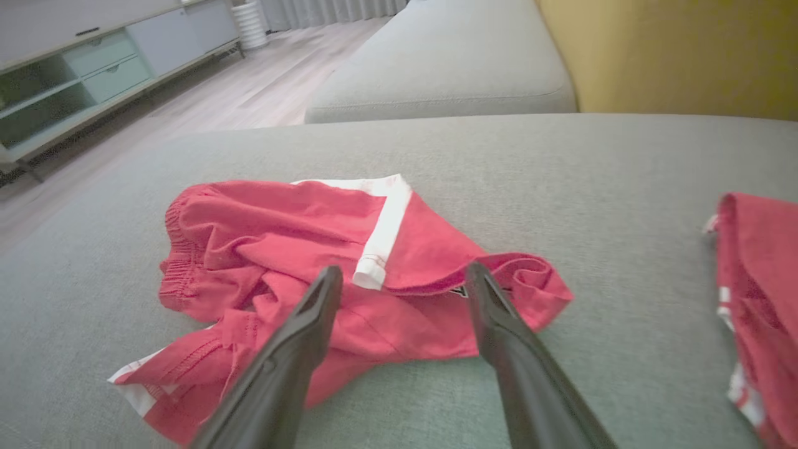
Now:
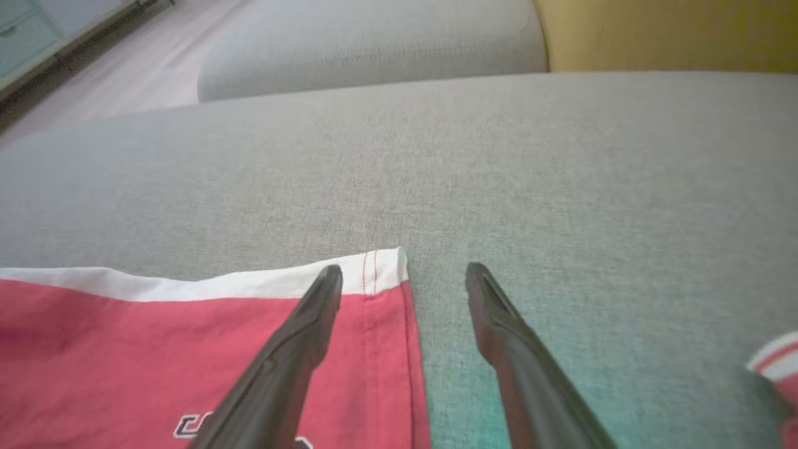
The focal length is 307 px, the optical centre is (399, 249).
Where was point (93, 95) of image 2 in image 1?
[174, 125]
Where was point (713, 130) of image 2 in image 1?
[692, 141]
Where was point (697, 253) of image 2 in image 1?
[678, 194]
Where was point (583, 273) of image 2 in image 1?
[613, 201]
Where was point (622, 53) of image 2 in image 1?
[635, 104]
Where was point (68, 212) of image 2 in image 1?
[264, 174]
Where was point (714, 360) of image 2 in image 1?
[686, 235]
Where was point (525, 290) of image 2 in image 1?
[581, 207]
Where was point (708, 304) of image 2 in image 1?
[683, 214]
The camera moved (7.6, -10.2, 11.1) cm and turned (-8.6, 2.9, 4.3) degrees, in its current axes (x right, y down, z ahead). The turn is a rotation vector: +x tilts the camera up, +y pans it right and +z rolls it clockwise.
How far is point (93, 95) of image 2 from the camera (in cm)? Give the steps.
In image 1: (174, 125)
Lens distortion: too large to triangulate
Estimated depth ≈ 144.5 cm
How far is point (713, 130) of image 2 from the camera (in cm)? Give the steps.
In image 1: (692, 141)
Lens distortion: too large to triangulate
Estimated depth ≈ 18.7 cm
